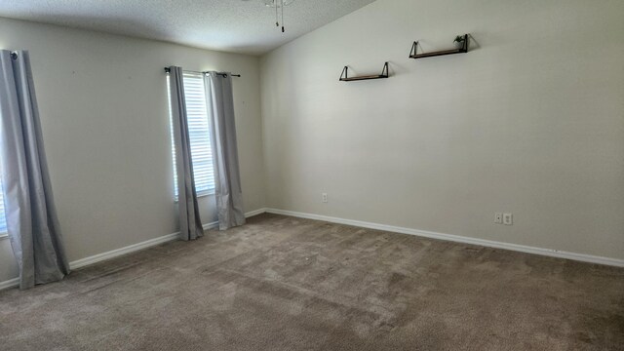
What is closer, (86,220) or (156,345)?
(156,345)

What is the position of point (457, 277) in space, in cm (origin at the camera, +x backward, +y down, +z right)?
(-312, 88, 125)

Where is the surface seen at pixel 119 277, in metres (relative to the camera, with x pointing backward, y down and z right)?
(-3.38, 0.95, -1.80)

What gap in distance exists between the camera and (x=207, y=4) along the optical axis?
3.50 metres

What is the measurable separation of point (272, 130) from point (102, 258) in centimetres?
284

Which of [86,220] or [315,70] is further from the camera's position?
[315,70]

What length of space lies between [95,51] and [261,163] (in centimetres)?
270

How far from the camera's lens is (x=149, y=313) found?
106 inches

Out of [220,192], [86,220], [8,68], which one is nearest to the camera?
[8,68]

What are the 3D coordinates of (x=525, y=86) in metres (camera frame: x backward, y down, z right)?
(-3.49, -0.86, 2.05)

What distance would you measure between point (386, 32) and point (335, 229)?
249cm

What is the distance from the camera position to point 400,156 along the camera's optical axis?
4.35m

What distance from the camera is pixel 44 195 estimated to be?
3.25m

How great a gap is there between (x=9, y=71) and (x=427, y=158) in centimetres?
408

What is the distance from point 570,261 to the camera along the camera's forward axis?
3354 mm

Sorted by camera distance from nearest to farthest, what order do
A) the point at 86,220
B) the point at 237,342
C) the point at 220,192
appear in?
1. the point at 237,342
2. the point at 86,220
3. the point at 220,192

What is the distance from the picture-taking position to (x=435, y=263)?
11.3 feet

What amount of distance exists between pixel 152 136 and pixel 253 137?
1.64m

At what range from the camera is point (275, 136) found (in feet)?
18.2

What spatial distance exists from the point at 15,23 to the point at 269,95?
3.05 meters

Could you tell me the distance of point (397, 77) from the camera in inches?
167

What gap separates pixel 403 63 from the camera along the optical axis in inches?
165

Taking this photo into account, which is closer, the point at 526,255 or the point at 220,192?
the point at 526,255
